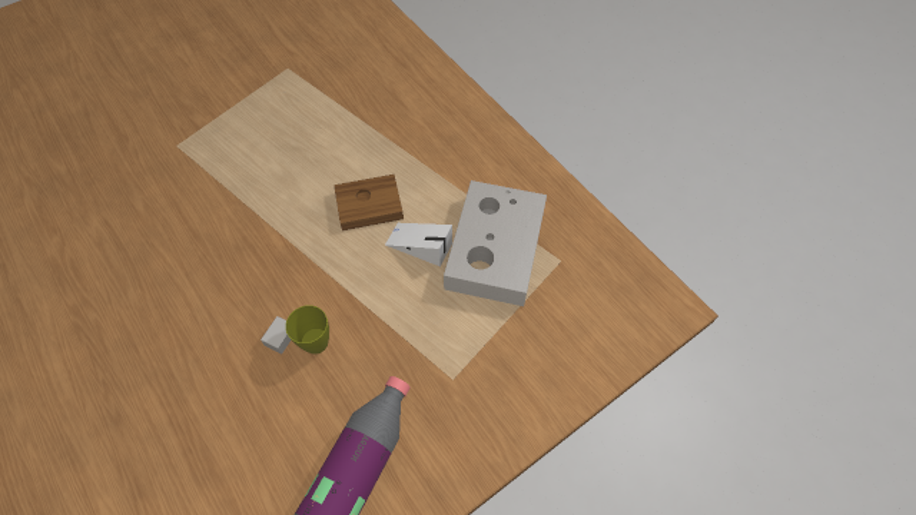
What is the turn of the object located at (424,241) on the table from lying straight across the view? 24 degrees
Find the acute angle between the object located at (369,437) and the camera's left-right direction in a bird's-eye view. 64 degrees
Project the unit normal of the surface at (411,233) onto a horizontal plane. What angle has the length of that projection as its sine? 29 degrees
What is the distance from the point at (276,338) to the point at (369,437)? 0.206m
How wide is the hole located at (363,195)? 0.024m
